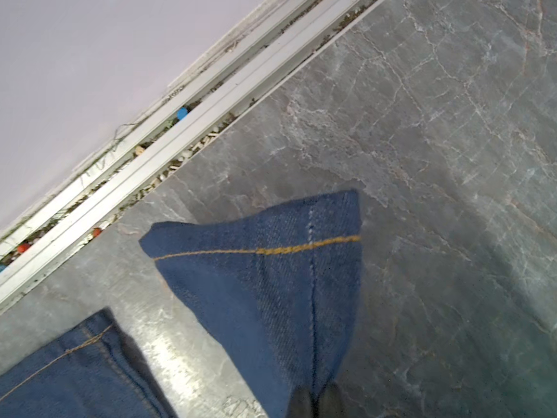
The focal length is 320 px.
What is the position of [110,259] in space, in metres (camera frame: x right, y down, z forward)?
(-0.120, 0.035, 0.245)

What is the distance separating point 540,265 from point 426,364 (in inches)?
4.10

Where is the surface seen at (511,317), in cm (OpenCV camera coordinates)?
(16.6, 7.2, 21.3)

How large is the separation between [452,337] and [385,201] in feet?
0.336

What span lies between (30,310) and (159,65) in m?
0.198

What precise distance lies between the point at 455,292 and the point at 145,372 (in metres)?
0.229

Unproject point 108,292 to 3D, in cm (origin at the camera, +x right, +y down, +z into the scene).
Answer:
(-12.1, 5.7, 24.5)

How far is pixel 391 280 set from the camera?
0.223 meters

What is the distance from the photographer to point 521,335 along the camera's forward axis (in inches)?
8.34

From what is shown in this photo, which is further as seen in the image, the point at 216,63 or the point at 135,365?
the point at 216,63

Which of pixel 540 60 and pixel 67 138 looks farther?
pixel 67 138

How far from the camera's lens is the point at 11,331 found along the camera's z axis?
252 millimetres

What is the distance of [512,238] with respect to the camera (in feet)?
0.706

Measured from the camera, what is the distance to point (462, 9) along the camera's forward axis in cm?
22.5

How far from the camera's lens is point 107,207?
0.872 feet

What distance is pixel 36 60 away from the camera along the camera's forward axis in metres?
0.259

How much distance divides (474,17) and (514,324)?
0.206 meters

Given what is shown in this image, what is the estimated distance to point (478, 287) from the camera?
21.6cm

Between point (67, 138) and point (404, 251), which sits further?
point (67, 138)

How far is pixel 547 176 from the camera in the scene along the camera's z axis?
0.214m

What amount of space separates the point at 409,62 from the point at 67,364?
0.315m
